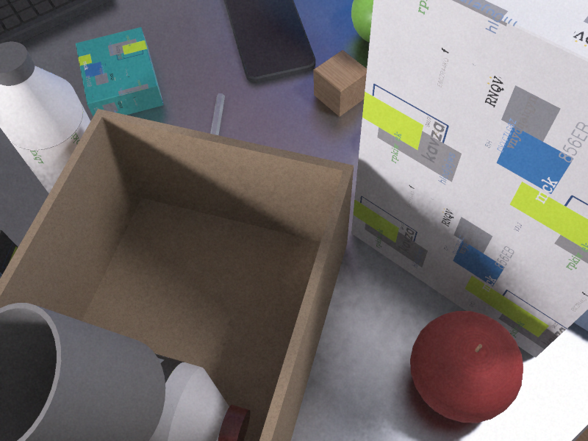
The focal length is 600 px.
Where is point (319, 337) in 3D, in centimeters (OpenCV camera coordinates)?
(2.0, 9.3, 48.1)

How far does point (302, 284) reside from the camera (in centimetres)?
50.9

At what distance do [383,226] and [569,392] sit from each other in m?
0.19

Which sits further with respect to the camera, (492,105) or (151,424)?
(151,424)

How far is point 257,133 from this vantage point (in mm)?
593

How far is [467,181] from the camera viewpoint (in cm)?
37.0

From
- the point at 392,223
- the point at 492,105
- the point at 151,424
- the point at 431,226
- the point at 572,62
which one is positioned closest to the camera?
the point at 572,62

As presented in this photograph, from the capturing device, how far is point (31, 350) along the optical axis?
1.215 feet

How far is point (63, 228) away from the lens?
44.1cm

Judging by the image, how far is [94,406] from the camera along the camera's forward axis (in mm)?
320

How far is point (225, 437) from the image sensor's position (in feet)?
1.34

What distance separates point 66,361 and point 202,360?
185mm

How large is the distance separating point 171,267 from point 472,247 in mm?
253

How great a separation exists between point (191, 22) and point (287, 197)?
30.0 cm

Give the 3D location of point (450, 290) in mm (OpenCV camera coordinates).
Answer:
(127, 57, 487)

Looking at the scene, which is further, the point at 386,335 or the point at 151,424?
the point at 386,335

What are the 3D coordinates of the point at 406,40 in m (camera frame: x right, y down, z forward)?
(0.059, -0.094, 0.317)

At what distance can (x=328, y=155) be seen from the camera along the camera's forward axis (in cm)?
57.7

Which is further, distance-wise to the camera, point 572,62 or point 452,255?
point 452,255

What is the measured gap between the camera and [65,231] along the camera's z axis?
444 mm

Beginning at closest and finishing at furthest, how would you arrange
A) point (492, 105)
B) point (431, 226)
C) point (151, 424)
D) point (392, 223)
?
point (492, 105) < point (151, 424) < point (431, 226) < point (392, 223)

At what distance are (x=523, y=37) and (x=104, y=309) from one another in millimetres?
385

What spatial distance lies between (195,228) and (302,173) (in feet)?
0.47
